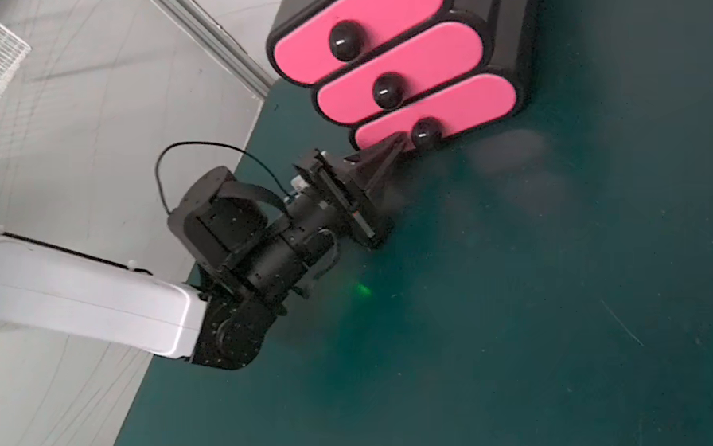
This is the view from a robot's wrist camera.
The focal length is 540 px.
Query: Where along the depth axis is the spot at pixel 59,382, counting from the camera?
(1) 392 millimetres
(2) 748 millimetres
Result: (2)
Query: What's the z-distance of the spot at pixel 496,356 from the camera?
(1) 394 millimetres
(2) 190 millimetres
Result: (1)
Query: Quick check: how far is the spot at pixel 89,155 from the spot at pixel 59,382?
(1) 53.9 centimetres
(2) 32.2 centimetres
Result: (2)
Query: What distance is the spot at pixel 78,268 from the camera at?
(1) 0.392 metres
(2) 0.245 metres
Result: (1)
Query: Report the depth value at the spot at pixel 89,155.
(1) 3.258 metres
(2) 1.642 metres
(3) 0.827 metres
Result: (3)
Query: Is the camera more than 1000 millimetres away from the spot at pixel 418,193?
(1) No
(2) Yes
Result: (1)
